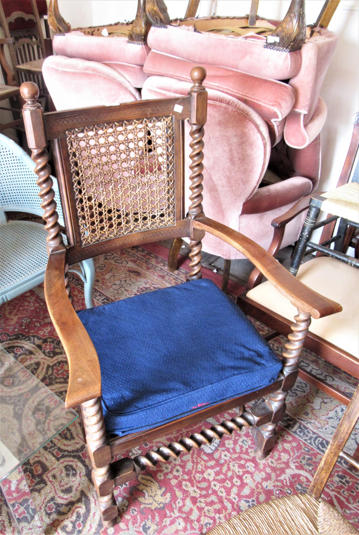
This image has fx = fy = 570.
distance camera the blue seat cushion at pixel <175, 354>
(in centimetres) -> 144.3 centimetres
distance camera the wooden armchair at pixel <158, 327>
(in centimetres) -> 151.4 centimetres
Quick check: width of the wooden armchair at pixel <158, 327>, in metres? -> 0.599 metres
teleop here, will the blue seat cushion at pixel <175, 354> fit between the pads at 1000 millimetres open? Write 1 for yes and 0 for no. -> 1
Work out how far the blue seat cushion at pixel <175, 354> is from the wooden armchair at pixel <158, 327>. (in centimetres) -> 10.4 centimetres
